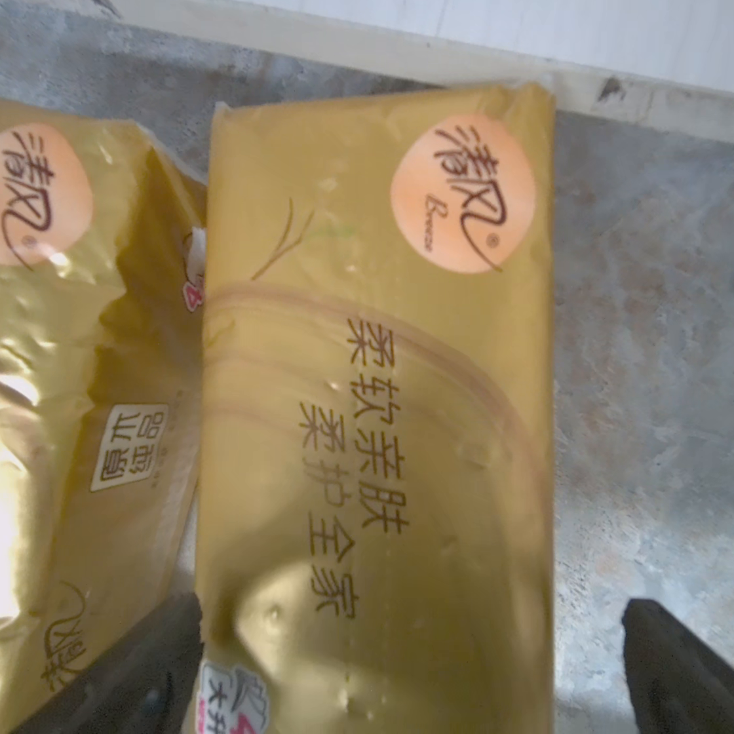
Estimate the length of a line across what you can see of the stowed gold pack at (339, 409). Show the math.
Physical size ≈ 7.7 cm
Opposite edges: (204, 409), (551, 410)
Size in the image = √((551 - 204)² + (410 - 409)²) = 347 px
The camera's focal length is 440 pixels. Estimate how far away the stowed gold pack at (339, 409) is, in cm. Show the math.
Distance = focal length · physical size / size in the image = 440 · 7.7 / 347 = 9.8 cm
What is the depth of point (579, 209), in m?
0.17
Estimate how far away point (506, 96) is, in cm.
9.5
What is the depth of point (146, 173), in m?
0.11
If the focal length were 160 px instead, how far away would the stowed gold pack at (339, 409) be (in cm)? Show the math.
Distance = focal length · physical size / size in the image = 160 · 7.7 / 347 = 3.6 cm
